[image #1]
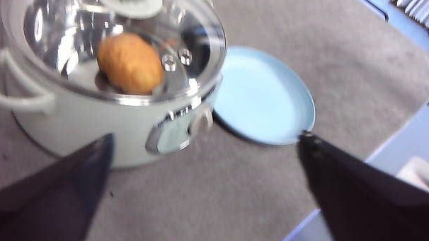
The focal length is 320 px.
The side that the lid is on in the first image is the left.
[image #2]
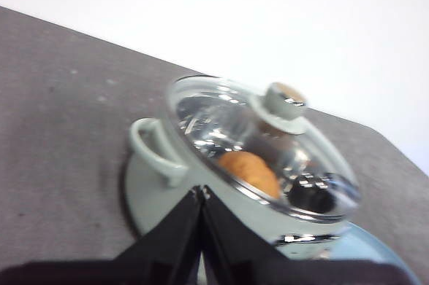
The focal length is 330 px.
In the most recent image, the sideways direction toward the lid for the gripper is right.
